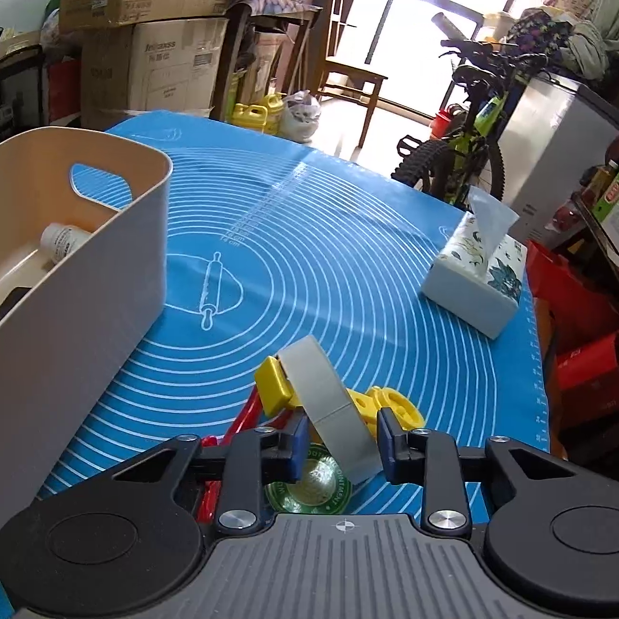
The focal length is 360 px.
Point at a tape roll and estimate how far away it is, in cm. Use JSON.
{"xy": [330, 404], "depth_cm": 13.1}
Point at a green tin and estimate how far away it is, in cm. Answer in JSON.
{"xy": [309, 486], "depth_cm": 18.2}
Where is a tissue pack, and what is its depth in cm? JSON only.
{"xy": [474, 281], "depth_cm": 30.4}
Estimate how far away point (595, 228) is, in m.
0.803
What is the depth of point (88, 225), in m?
0.226
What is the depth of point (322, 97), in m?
2.010
